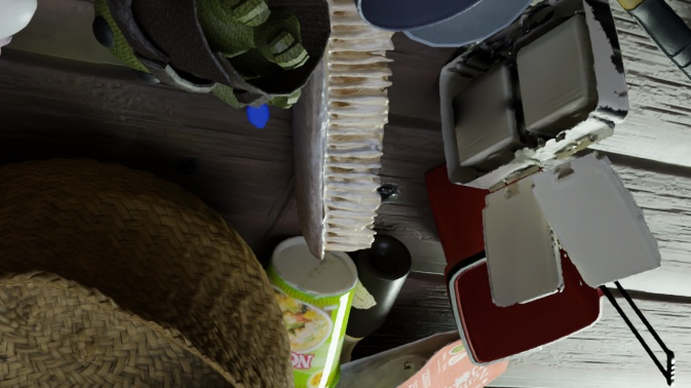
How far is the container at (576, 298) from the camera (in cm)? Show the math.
Endpoints: (430, 207), (674, 377)
Actual span ≈ 22.7 cm
Apparent span = √((674 − 430)² + (377 − 207)²) = 297 px
Focal length ≈ 940 px
Depth = focal length × actual span / apparent span = 940 × 22.7 / 297 = 71.8 cm
